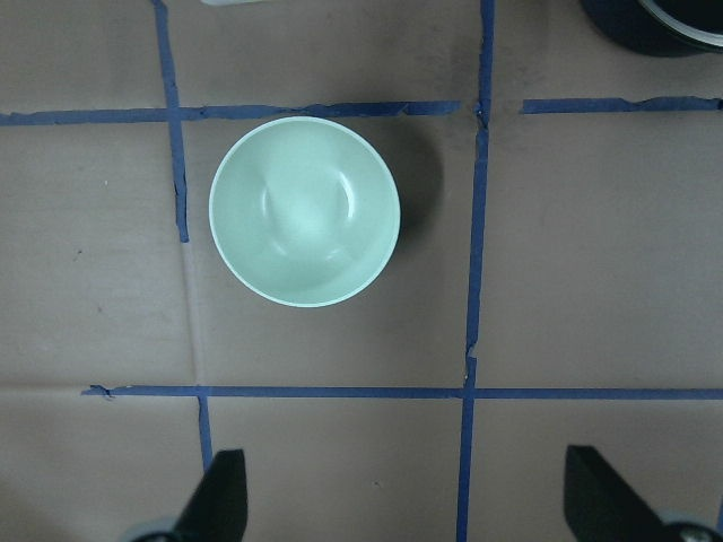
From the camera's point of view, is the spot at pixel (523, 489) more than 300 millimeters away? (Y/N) Y
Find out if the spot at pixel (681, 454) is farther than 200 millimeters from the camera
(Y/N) Y
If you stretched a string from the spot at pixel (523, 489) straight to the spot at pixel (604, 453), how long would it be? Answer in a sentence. Measured point to point, the spot at pixel (523, 489) and the spot at pixel (604, 453) are 80 millimeters apart.
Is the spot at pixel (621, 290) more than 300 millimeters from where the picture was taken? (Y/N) Y
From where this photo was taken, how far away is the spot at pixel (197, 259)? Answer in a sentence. The spot at pixel (197, 259) appears at a camera distance of 435 millimeters.
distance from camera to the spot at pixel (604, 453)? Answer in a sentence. Along the camera's viewing axis, the spot at pixel (604, 453) is 466 millimeters out.
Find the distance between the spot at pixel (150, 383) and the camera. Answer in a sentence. The distance from the camera to the spot at pixel (150, 383) comes out to 469 millimeters.
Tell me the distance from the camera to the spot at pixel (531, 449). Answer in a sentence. The distance between the lens and the spot at pixel (531, 449) is 468 millimeters.
